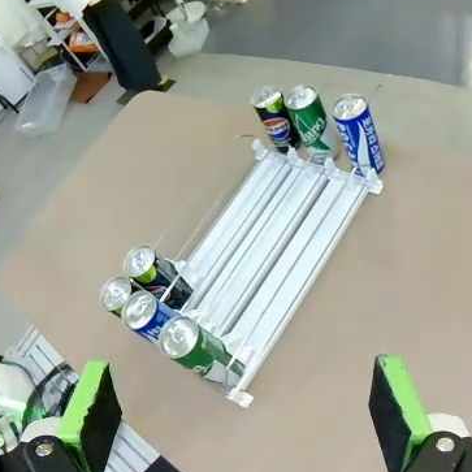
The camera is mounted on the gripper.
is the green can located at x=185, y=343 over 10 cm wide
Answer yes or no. No.
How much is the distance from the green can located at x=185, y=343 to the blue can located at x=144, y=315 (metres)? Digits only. 0.076
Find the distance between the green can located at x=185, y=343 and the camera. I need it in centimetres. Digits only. 51.1
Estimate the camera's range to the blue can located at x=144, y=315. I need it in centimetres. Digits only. 55.7
